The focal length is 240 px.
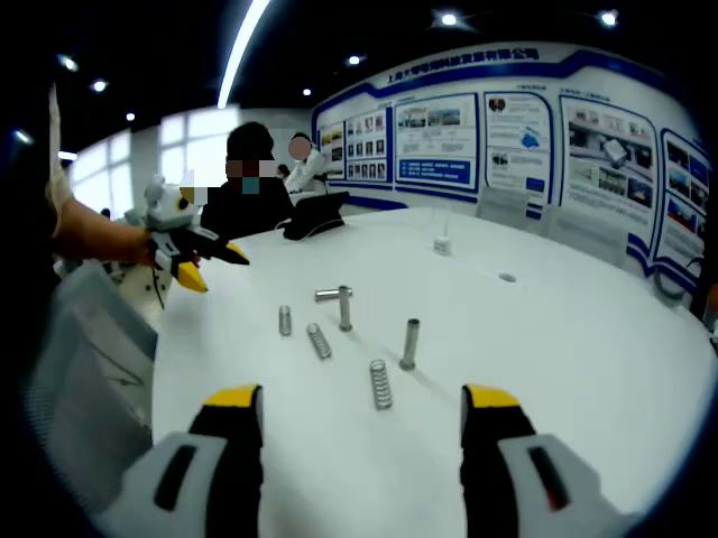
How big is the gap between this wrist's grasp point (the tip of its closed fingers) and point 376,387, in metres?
0.081

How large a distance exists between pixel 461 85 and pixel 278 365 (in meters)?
2.701

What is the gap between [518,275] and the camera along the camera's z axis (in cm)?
42.9

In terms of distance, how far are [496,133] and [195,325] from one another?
7.894 feet

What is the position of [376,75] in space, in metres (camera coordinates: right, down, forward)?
(0.198, -2.870, 2.446)

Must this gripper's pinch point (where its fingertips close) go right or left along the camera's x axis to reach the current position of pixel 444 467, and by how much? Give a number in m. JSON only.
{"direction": "right", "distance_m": 0.057}

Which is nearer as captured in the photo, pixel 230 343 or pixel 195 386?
pixel 195 386

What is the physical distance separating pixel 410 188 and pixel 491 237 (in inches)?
87.37

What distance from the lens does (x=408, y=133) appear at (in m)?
2.414

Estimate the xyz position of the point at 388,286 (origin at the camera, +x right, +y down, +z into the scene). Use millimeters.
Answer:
(44, 16, 393)

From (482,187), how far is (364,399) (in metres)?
2.305

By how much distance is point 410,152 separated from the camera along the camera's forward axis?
8.227ft

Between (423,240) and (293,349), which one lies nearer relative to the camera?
(293,349)

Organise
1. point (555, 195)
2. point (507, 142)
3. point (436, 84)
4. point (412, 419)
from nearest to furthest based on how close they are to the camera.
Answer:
1. point (412, 419)
2. point (555, 195)
3. point (507, 142)
4. point (436, 84)

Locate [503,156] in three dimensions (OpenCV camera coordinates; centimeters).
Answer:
(126.4, -108.6, 164.3)

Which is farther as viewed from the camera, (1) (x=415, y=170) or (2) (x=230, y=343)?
(1) (x=415, y=170)

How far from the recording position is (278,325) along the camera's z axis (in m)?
0.295

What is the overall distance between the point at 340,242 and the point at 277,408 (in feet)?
1.610

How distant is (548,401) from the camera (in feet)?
0.515

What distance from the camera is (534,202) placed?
1553 millimetres

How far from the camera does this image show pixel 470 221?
0.929 m

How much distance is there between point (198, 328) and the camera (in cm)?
27.5

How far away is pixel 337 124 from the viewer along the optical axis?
137.40 inches

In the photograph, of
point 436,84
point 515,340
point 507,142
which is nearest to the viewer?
point 515,340

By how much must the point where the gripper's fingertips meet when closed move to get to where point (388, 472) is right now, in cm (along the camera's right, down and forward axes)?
(1.5, 8.0, 0.1)

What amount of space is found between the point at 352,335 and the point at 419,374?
9.5cm

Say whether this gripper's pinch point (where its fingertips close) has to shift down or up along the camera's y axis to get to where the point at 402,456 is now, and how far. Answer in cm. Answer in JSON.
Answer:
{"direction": "down", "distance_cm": 7.4}
